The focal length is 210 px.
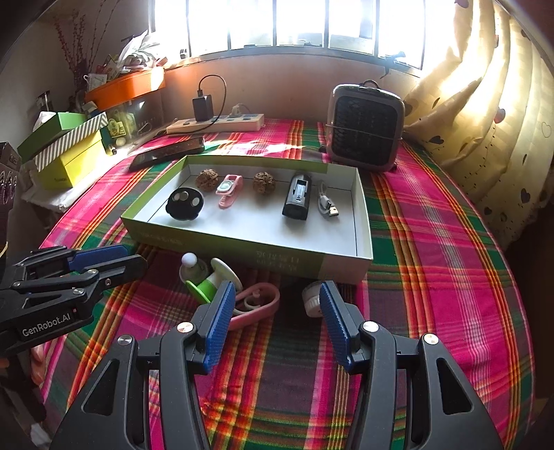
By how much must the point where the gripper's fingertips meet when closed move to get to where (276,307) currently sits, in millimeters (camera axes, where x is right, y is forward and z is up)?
(0, 16, -17)

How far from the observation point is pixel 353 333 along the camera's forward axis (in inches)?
2.80

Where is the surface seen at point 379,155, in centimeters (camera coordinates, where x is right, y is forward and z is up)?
(15.5, 27.6, 11.5)

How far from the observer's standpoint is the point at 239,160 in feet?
0.89

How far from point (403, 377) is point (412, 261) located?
0.12m

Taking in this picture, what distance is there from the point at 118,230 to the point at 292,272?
0.23 meters

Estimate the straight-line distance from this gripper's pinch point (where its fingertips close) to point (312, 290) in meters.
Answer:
0.03

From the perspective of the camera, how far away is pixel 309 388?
0.367ft

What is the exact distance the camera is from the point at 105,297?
6.04 inches

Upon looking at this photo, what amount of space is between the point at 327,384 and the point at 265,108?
63.4cm

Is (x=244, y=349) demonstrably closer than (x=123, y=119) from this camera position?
Yes

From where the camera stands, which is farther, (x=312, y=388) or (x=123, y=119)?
(x=123, y=119)

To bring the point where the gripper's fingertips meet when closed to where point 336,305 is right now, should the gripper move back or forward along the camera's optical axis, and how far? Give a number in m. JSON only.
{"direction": "back", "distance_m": 0.038}

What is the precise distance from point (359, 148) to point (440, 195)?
0.16 m

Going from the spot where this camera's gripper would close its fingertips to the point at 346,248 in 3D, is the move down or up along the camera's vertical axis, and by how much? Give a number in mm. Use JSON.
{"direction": "up", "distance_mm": 21}

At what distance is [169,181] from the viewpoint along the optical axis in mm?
252

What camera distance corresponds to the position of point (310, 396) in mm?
108

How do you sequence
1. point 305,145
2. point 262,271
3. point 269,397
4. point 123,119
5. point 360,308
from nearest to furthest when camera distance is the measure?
point 269,397, point 360,308, point 262,271, point 305,145, point 123,119

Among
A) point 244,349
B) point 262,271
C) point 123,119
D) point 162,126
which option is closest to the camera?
point 244,349

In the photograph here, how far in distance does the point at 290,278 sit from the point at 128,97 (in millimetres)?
620

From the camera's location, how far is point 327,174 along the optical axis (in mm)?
256

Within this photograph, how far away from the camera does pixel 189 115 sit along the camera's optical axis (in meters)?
0.59

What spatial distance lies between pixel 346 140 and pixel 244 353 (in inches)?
11.84

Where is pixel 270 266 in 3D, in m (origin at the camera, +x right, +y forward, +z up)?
(-0.004, 0.170, -0.028)

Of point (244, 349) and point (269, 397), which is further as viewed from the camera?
point (244, 349)

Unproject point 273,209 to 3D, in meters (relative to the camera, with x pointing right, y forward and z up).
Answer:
(-0.002, 0.238, 0.026)

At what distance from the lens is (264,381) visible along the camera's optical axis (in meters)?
0.12
